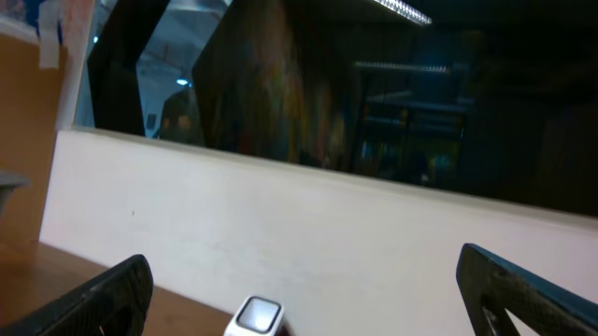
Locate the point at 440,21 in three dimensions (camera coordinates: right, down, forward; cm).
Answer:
(29.9, -30.0, 62.3)

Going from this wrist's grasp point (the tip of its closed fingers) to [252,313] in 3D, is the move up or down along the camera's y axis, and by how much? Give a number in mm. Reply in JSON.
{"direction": "down", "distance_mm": 253}

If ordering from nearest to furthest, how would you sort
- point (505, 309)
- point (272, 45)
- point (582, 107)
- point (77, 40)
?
point (505, 309)
point (582, 107)
point (272, 45)
point (77, 40)

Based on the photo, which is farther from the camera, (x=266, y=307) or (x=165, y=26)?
(x=165, y=26)

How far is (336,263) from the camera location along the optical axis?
0.650 metres

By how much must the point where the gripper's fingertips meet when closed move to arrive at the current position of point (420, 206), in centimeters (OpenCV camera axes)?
(24.9, 4.6, 51.1)

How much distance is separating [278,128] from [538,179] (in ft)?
1.753

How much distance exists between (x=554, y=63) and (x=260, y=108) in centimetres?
60.1

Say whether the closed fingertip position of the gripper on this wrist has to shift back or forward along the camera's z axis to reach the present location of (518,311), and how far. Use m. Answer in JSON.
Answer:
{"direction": "back", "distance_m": 0.025}

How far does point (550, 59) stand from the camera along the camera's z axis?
55.8 cm

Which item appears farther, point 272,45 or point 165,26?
point 165,26

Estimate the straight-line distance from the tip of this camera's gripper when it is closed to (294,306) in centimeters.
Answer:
63.8

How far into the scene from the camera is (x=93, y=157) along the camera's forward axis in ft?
2.879

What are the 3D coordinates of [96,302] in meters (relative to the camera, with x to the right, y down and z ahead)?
(-0.044, 0.030, 0.066)

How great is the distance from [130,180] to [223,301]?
417 mm

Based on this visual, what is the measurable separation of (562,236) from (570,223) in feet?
0.087

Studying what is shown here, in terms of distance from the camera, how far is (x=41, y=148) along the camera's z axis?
88.3 centimetres

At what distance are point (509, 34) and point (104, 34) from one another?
1.074m

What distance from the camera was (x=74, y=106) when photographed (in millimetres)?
901

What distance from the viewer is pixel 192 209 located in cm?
76.7

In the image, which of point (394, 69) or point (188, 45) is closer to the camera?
point (394, 69)

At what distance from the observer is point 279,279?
2.249 ft

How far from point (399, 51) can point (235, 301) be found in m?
0.677

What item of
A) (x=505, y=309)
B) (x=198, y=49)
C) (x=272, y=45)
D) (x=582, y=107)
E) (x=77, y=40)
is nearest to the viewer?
(x=505, y=309)

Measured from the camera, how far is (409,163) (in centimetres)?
63.4

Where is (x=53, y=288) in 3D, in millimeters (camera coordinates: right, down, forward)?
(-549, 277, 679)

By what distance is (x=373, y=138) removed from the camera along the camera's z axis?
65.9 centimetres
